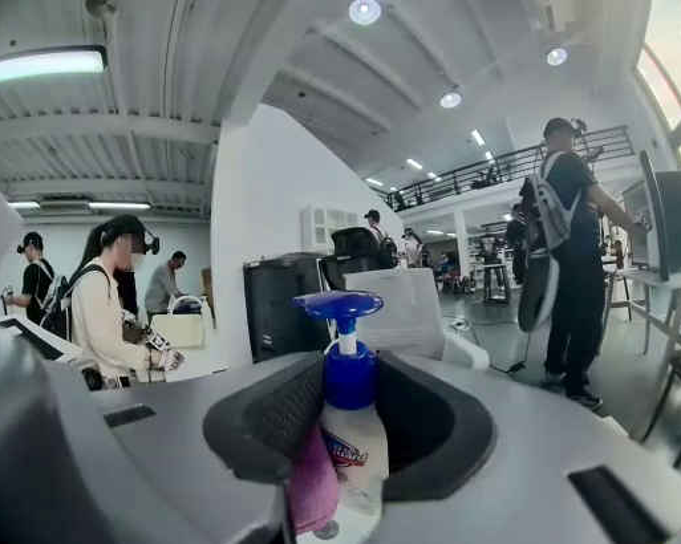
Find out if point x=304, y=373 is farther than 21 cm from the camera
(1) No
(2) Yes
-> 1
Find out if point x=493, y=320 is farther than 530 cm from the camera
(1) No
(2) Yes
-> 1
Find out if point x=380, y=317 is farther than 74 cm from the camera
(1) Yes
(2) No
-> 1
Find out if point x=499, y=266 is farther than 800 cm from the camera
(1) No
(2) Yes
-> 1
